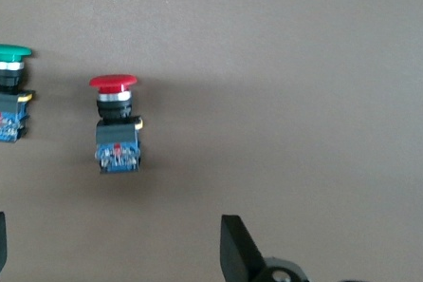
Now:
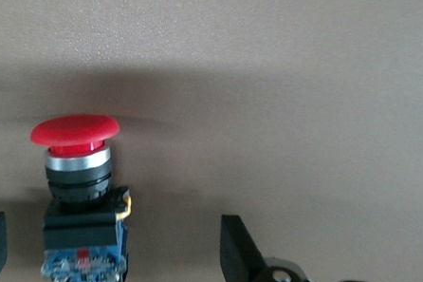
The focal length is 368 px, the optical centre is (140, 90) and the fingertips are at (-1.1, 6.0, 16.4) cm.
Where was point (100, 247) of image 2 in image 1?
[126, 143]
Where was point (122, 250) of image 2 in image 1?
[138, 145]
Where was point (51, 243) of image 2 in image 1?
[100, 140]
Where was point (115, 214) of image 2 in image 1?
[134, 125]
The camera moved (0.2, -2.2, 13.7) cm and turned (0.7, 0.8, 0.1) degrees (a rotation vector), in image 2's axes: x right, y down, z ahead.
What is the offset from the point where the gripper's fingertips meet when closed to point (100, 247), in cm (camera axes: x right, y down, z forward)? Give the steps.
Same point in image 1: (126, 143)
Lens distortion: small
Without the rotation = (126, 143) rotated by (-0.7, -0.8, -0.1) degrees = (121, 148)
Disparity in y = 148 - 247 = -99 px
Pixels from centre = 148 - 90 = 58 px
Depth = (focal length * move down - pixels from centre * move ahead) / disparity = (368 * (-2.2) - 58 * 13.7) / (-99) = (-809.6 - 794.6) / (-99) = -1604.2 / (-99) = 16.2 cm
Right of the camera = (x - centre x) * depth / focal length = (100 - 140) * 16.2 / 368 = -1.8 cm
Down from the camera = (y - centre y) * depth / focal length = (247 - 90) * 16.2 / 368 = 6.9 cm
Offset = (right, down, depth) - fingertips = (-1.8, 6.9, 16.2) - (-1.1, 6.0, 16.4) = (-0.7, 0.9, -0.2) cm
If I closed now, would that point be between the fingertips? yes
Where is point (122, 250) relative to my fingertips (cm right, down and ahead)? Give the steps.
Same point in image 1: (138, 145)
Lens distortion: small
Without the rotation = (138, 145) rotated by (-0.7, -0.8, -0.1) degrees = (133, 150)
Disparity in y = 150 - 250 = -100 px
Pixels from centre = 150 - 90 = 60 px
Depth = (focal length * move down - pixels from centre * move ahead) / disparity = (368 * (-2.2) - 60 * 13.7) / (-100) = (-809.6 - 822) / (-100) = -1631.6 / (-100) = 16.3 cm
Right of the camera = (x - centre x) * depth / focal length = (122 - 140) * 16.3 / 368 = -0.8 cm
Down from the camera = (y - centre y) * depth / focal length = (250 - 90) * 16.3 / 368 = 7.1 cm
Offset = (right, down, depth) - fingertips = (-0.8, 7.1, 16.3) - (-1.1, 6.0, 16.4) = (0.3, 1.1, -0.1) cm
If I closed now, would that point be between the fingertips? maybe
